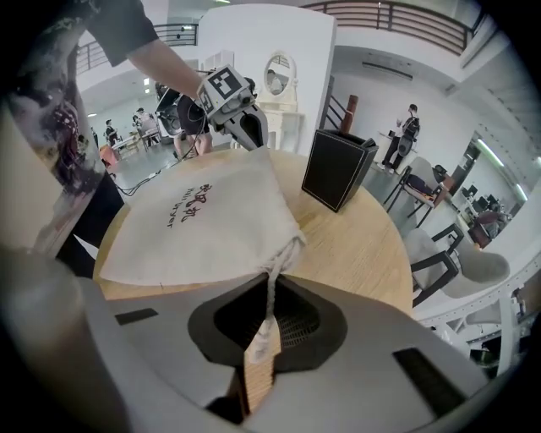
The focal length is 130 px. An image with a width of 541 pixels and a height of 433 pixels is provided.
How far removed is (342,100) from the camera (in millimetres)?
2601

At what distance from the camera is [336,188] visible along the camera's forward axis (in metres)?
0.194

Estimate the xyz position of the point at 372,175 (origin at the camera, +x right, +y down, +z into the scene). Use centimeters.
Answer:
(190.7, -70.3, 205.3)

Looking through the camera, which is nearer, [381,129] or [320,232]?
[320,232]

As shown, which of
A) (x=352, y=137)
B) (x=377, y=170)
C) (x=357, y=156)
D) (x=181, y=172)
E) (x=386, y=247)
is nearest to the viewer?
(x=357, y=156)

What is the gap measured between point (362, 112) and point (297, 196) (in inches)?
164.36

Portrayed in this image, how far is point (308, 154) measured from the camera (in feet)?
5.480

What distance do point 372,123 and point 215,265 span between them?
14.056 ft

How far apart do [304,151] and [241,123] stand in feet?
5.485

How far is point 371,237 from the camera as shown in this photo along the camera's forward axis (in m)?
0.183

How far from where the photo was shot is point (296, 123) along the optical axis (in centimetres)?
142.4

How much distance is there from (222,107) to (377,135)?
406.9 centimetres

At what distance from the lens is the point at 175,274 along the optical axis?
11.6 cm

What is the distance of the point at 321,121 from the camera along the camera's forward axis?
4.614 feet

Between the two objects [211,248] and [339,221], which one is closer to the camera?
[211,248]

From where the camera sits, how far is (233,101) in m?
0.202

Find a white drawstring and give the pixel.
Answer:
[275,276]

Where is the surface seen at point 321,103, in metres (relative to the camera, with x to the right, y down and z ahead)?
(0.577, -1.285, 1.197)

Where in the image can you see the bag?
(204,220)
